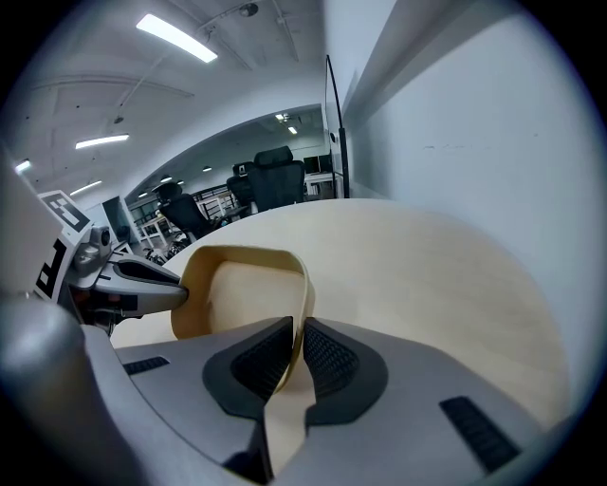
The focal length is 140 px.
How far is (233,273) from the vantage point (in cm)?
15.9

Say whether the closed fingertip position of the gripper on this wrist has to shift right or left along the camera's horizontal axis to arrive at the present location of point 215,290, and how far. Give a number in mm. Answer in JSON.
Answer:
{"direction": "left", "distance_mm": 101}

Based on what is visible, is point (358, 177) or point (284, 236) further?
point (358, 177)

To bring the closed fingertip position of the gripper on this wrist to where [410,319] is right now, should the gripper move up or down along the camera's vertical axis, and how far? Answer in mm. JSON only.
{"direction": "down", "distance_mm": 51}

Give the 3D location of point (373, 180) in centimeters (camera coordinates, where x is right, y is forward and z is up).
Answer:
(64.9, 119.0, 59.2)

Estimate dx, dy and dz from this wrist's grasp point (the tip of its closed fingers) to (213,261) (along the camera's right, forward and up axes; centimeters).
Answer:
(-10.4, 5.3, 3.2)

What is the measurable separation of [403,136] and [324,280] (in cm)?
89.7

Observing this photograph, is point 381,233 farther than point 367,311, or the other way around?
point 381,233

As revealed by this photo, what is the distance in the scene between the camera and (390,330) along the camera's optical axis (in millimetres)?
153

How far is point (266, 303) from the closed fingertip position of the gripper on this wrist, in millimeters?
52

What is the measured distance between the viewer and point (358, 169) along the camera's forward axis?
5.291ft

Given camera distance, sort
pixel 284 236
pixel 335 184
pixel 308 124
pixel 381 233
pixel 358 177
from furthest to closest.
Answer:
1. pixel 308 124
2. pixel 335 184
3. pixel 358 177
4. pixel 284 236
5. pixel 381 233

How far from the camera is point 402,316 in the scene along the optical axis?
0.164 m

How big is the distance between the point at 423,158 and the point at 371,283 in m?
0.679

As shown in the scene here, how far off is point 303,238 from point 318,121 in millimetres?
5938

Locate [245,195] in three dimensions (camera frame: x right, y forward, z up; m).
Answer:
(-0.707, 1.612, 0.598)

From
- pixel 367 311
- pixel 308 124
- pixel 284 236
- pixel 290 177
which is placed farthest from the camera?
pixel 308 124

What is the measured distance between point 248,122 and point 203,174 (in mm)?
3897

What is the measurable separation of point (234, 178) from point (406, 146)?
1.635 m

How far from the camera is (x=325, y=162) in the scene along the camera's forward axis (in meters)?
3.514

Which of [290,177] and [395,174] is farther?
[290,177]

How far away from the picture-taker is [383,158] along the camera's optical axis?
2.932ft

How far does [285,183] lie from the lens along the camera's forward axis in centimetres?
117.9

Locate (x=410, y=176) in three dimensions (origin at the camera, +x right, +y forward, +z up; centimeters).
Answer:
(57.3, 62.1, 36.7)

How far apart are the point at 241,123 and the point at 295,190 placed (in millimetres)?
2453

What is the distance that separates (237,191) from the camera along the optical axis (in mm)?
1569

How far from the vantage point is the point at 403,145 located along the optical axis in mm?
605
